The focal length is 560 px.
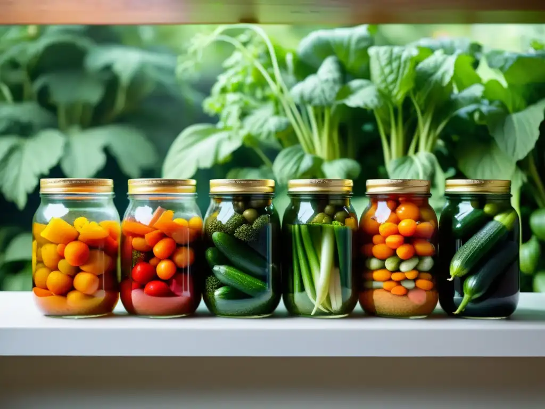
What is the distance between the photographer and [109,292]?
798mm

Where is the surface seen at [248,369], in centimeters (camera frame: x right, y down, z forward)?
(-4, 26, 90)

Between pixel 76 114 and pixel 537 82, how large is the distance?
3.53ft

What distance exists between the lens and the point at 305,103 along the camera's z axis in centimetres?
117

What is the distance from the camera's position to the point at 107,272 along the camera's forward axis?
796 millimetres

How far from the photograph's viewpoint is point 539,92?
1256mm

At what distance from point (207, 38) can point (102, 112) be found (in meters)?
0.32

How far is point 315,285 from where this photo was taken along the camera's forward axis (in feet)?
2.55

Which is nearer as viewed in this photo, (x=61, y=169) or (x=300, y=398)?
(x=300, y=398)

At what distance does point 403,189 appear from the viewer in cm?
79

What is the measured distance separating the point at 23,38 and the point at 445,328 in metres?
1.20

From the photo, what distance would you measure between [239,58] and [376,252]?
2.28 feet

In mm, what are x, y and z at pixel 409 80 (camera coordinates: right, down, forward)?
(275, -248, 1127)

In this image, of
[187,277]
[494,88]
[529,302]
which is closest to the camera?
[187,277]

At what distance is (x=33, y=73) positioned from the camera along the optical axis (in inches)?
54.3

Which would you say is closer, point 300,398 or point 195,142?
point 300,398

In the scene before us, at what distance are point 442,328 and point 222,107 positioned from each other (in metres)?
0.79

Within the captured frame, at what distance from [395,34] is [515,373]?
0.82 metres

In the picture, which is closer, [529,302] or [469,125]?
[529,302]

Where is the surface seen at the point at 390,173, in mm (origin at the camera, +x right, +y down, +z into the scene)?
(246, -65, 1170)

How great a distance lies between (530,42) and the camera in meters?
1.31

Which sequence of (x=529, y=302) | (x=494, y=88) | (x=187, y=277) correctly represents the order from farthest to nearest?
(x=494, y=88)
(x=529, y=302)
(x=187, y=277)

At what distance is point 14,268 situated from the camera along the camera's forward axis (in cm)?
137
